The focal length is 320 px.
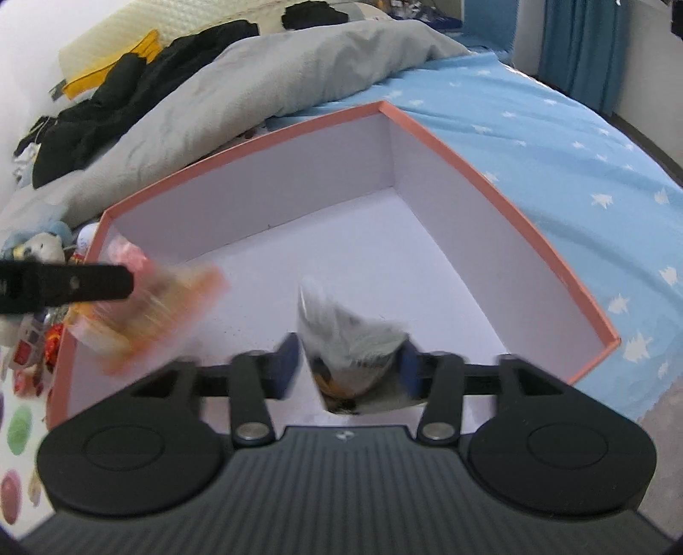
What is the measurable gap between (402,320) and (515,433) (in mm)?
221

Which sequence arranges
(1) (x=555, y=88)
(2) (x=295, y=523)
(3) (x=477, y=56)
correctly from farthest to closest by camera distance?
(1) (x=555, y=88) > (3) (x=477, y=56) > (2) (x=295, y=523)

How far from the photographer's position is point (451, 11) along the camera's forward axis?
50.90 inches

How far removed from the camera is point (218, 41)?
626mm

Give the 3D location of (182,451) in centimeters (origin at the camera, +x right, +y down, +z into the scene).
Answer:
(-3.1, 3.5, 4.6)

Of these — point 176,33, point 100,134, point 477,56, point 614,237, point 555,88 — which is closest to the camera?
point 614,237

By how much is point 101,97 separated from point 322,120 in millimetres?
729

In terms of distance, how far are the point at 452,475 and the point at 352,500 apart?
0.018 meters

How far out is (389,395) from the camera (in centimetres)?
11.0

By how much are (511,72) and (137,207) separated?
0.820 meters

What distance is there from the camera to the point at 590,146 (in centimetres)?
38.7

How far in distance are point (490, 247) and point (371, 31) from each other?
1.892 ft

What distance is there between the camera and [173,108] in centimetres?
52.3

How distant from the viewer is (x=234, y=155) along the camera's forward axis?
29.5cm

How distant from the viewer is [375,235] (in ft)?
1.111

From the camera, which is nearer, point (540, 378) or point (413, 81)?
point (540, 378)

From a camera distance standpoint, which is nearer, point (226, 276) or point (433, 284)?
point (433, 284)

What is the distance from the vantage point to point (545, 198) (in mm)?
325

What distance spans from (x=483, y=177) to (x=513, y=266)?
0.063 metres

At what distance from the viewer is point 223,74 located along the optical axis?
565mm

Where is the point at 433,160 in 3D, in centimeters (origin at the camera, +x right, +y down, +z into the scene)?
(7.1, -8.6, 24.6)

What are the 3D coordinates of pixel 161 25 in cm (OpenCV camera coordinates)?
(-100.6, -129.5, 111.8)
